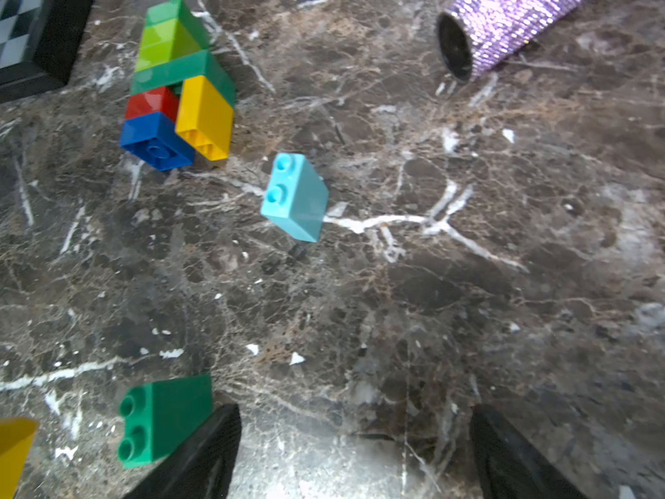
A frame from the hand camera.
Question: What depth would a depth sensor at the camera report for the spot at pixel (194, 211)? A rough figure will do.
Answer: ~209 millimeters

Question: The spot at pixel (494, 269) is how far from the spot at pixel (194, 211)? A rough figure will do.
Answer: ~197 millimeters

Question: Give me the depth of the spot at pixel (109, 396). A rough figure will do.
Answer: ~191 millimeters

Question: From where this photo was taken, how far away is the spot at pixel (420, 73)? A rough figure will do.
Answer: ~178 millimeters

